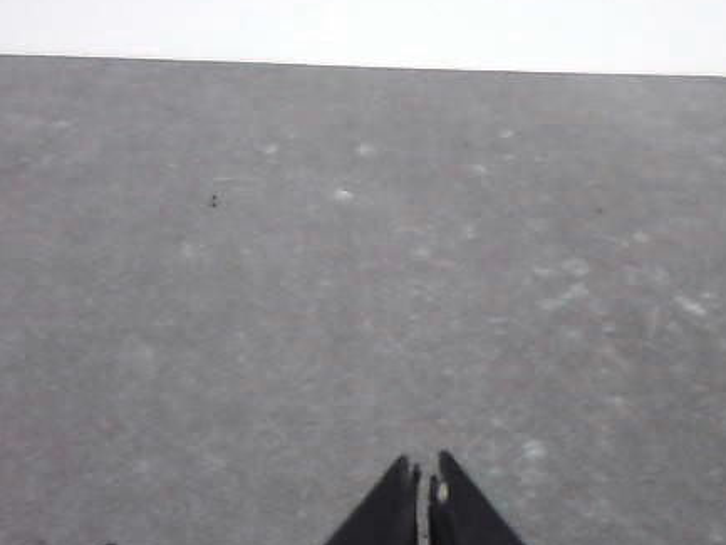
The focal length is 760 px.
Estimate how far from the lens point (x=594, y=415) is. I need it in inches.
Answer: ~12.2 inches
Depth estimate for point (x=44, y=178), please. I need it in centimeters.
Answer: ~48.7 centimeters
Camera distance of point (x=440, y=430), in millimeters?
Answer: ~300 millimeters
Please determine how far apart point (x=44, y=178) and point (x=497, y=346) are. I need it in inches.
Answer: ~12.0 inches
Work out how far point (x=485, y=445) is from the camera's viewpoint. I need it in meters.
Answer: ~0.294 meters
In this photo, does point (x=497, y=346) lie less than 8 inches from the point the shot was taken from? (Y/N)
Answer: N
